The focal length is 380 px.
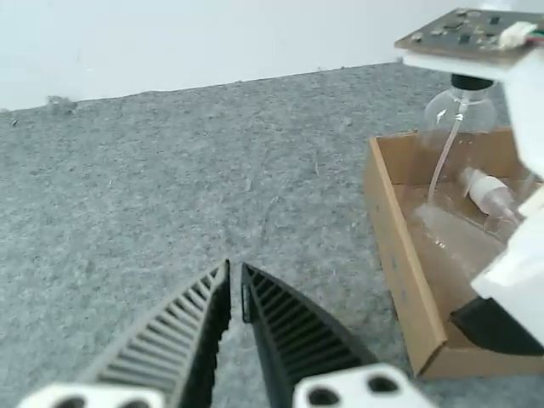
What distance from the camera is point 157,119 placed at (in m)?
0.50

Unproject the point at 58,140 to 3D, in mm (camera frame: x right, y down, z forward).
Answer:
(-269, -86, 487)

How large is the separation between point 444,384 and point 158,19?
0.52 metres

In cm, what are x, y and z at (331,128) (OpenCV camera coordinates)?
(7.2, -9.5, 45.6)

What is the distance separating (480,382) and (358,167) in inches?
9.17

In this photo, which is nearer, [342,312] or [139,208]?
[342,312]

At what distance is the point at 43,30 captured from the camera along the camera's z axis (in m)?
0.51

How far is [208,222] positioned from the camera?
1.211 ft

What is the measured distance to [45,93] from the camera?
1.887 feet

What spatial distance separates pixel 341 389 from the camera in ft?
0.24

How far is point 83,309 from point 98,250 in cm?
6.2

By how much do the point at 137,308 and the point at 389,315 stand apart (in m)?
0.20

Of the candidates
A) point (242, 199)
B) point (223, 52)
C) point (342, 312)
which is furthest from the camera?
point (223, 52)

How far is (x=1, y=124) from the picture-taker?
0.53m

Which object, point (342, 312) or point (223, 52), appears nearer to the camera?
point (342, 312)

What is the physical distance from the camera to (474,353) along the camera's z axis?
0.646 feet

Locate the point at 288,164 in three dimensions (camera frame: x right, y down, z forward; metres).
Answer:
(0.019, -0.048, 0.418)

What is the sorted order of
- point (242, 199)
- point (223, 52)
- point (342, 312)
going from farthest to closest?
point (223, 52), point (242, 199), point (342, 312)

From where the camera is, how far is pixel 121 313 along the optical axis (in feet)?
1.01

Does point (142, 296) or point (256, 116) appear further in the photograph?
point (256, 116)

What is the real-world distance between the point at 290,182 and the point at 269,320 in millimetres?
303

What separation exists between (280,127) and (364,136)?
0.10m

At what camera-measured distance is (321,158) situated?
1.378ft
